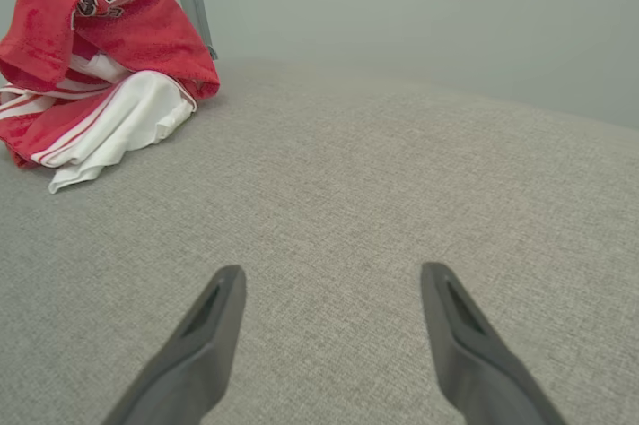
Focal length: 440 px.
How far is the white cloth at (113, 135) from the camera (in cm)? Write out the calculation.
Physical size: about 12.4 cm
Opposite edges: (50, 190), (175, 82)
Size in pixels = sqrt((175 - 50)^2 + (190 - 82)^2) = 165 px
Distance from the camera = focal length * physical size / size in pixels = 440 * 12.4 / 165 = 33.1 cm
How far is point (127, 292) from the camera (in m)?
0.222
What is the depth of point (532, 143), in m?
0.301
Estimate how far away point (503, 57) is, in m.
0.624
